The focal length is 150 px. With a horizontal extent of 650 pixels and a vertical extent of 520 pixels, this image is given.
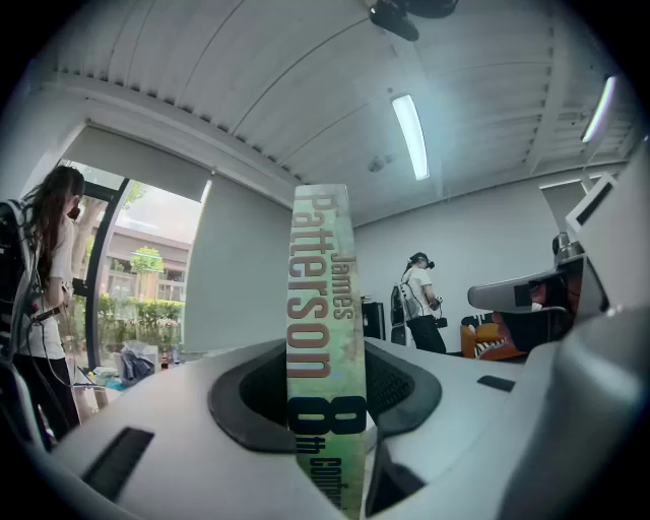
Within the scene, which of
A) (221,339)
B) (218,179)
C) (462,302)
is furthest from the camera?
(462,302)

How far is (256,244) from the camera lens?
1.772 metres

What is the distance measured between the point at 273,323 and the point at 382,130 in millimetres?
2644

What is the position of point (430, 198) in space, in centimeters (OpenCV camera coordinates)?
(193.7, -114.3, 237.5)

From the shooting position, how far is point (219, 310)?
1.291 meters

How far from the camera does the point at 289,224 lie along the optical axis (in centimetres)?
229.0

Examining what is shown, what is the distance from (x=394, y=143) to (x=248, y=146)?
5.979 ft

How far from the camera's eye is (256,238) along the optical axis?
5.864 feet

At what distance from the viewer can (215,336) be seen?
1.191 meters

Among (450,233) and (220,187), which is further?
(450,233)

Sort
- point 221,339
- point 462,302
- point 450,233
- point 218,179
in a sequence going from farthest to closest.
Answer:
point 450,233, point 462,302, point 218,179, point 221,339

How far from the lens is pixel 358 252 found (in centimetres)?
325.1

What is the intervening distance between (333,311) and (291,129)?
2036 millimetres

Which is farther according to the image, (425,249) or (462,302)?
(425,249)

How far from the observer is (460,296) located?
6.506ft

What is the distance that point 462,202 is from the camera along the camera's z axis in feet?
6.986

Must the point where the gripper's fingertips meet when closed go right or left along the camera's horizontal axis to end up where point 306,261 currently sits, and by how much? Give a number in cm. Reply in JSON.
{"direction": "left", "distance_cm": 1.9}

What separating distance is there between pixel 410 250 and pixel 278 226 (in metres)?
2.323

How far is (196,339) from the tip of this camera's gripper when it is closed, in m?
1.614

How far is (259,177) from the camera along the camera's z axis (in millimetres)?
1771

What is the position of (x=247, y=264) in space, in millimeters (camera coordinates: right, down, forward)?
(-870, 43, 1630)

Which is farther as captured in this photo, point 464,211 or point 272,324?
point 464,211

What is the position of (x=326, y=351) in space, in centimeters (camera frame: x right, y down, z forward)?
(0.1, 4.9, 7.5)

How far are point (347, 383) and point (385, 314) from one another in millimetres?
2980

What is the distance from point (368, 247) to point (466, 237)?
186.2 centimetres

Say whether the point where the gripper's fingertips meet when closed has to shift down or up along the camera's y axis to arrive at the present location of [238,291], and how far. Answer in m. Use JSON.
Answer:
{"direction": "down", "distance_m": 0.277}

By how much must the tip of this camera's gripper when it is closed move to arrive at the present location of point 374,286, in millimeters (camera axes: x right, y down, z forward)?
(969, 459, 2788)
